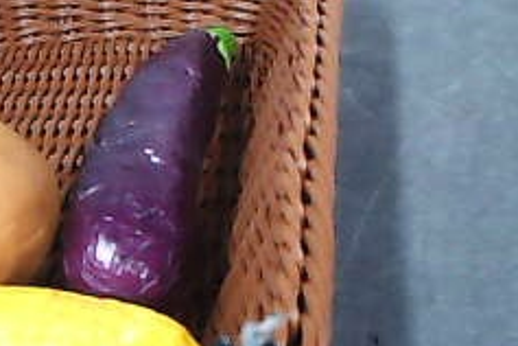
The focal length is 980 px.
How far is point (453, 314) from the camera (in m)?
0.30
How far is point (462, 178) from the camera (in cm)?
35.1
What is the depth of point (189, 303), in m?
0.29
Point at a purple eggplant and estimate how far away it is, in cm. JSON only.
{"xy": [130, 217], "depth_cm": 26.3}
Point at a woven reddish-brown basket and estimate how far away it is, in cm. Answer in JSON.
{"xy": [16, 14], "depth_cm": 42.6}
